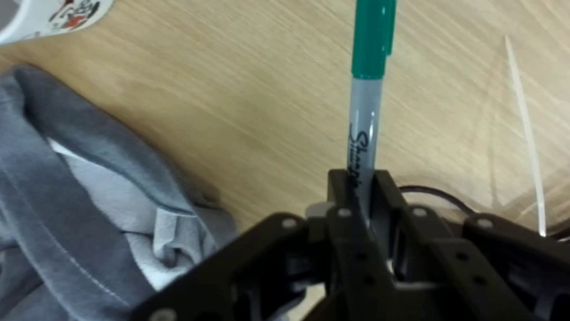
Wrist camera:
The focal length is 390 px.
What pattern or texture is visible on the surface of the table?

The table surface displays a light wood-grain pattern.

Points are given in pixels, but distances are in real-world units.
Let me check the distance from the spot at pixel (76,273) to the spot at pixel (561,111). Tell me briefly.

Just about 431 mm.

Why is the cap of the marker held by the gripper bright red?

The cap of the marker is not red; it is green.

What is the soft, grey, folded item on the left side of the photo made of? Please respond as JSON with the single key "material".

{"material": "fabric"}

